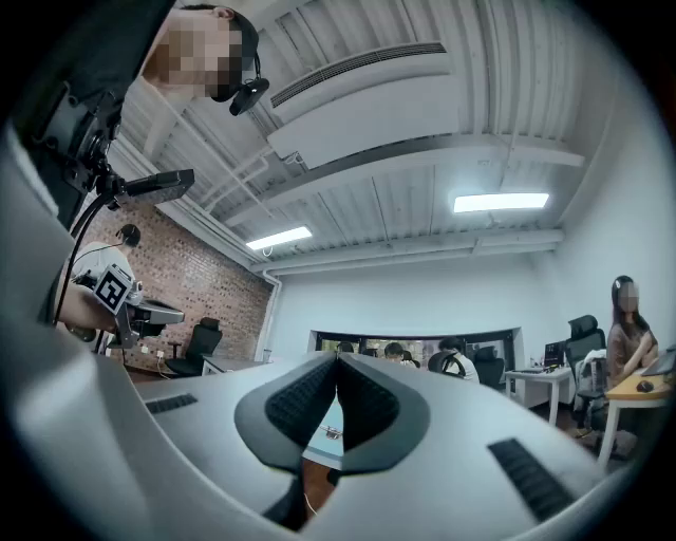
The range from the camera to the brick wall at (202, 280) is 1.940m.
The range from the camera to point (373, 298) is 2.415m.
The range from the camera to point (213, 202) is 1.573m.
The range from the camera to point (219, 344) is 2.028m.
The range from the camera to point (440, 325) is 1.844m.
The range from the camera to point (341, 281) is 2.766m.
